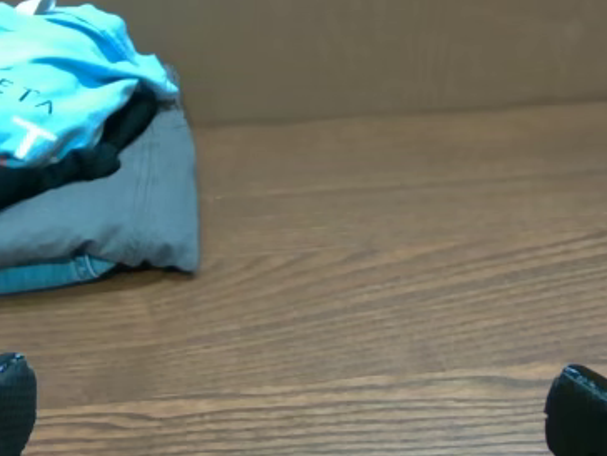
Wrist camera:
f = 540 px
the cloth at <10, 81> offset from the jaw tips along pointing direction: 11 inches.
hand lateral shift for the cloth at <10, 81>: Left by 8 inches.
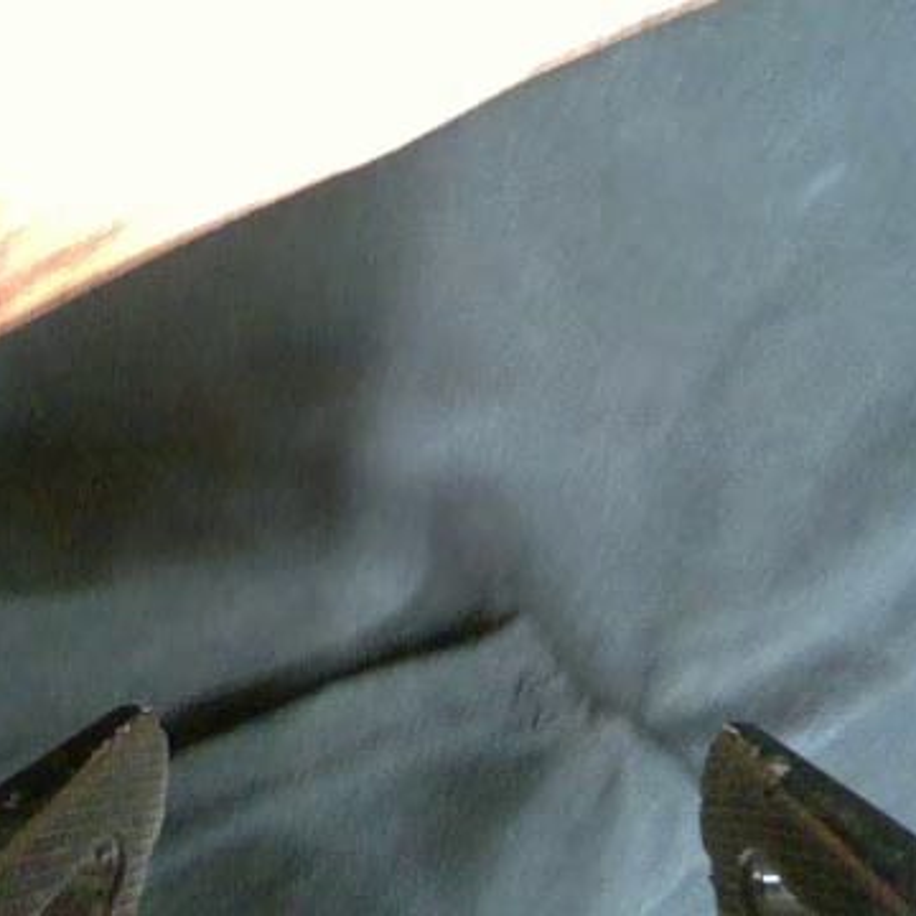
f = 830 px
the cloth at <728, 372> offset from the jaw tips along pointing direction: 3 inches.
hand lateral shift for the cloth at <728, 372>: Right by 2 inches.
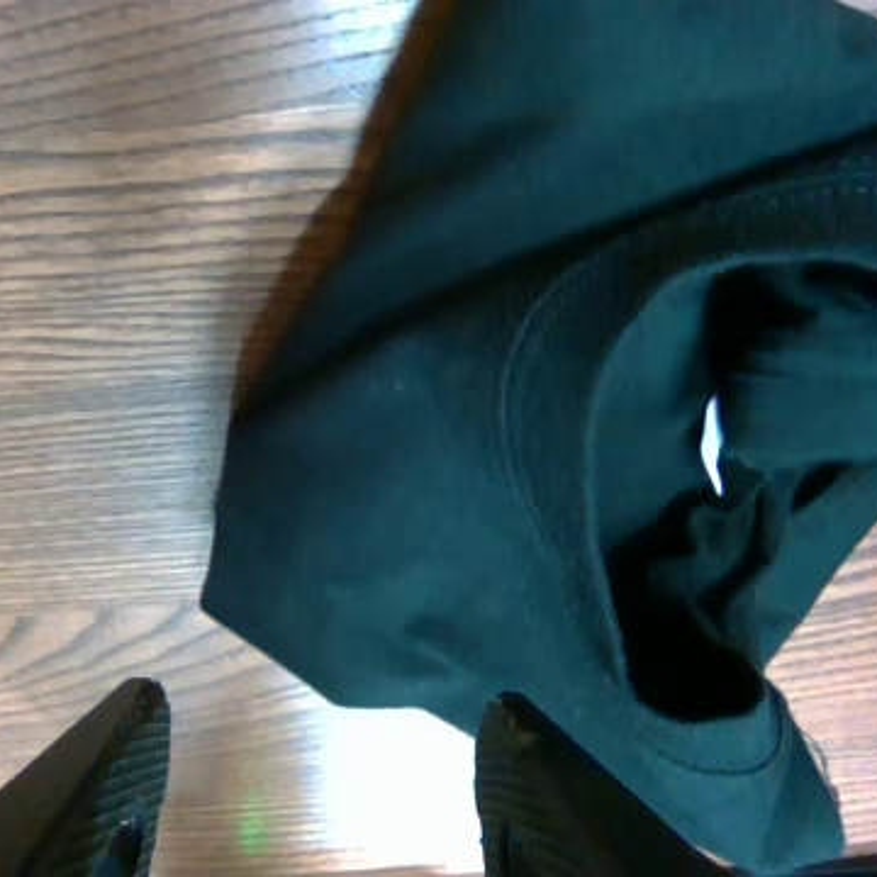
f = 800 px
the cloth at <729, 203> offset from the jaw tips along pointing direction: 5 inches.
hand lateral shift for the cloth: Right by 4 inches.
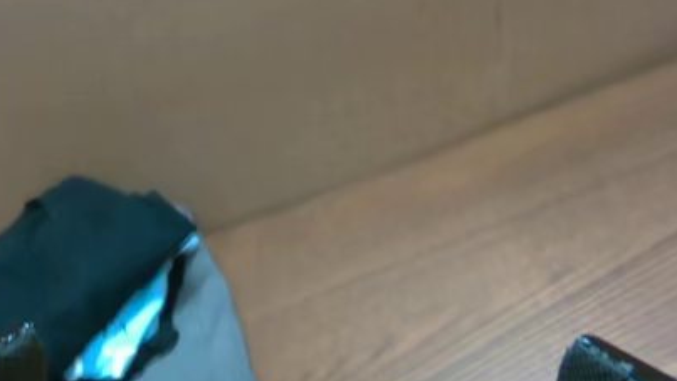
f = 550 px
the cloth at <52, 277> offset from the jaw tips along pointing direction: 12 inches.
hand lateral shift for the cloth at <52, 277>: Left by 8 inches.
